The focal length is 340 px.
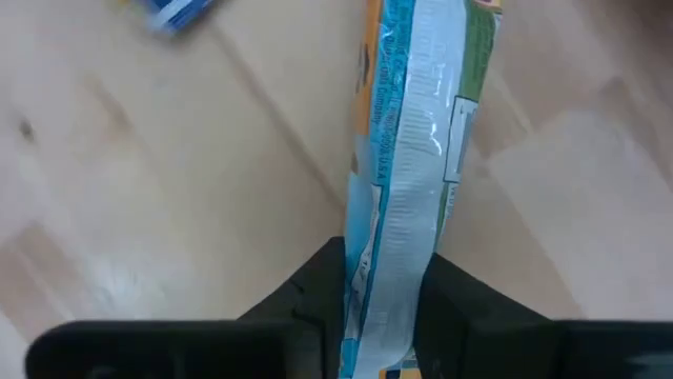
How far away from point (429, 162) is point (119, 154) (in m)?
0.10

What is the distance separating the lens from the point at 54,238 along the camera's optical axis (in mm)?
122

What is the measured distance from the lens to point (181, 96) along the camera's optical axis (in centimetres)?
10.7

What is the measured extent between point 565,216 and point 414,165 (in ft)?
0.20

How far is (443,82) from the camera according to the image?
6.8cm

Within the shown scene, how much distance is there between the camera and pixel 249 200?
0.11 m

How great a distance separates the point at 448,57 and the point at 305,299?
55 mm

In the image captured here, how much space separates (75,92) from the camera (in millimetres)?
111

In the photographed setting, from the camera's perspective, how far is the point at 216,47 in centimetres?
10.3

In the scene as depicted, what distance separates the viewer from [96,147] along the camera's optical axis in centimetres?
11.4

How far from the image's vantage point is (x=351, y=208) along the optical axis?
3.29 inches

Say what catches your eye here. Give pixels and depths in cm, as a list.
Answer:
- blue-white granola bar (414, 158): 7.0 cm

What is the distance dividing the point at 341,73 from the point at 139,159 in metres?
0.07

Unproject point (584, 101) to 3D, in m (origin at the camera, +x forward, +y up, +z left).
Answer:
(0.094, 0.025, -0.069)

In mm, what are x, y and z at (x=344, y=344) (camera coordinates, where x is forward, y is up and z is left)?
(84, -37, -2)

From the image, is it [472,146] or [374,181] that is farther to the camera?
[472,146]

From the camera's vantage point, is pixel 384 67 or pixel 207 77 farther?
pixel 207 77
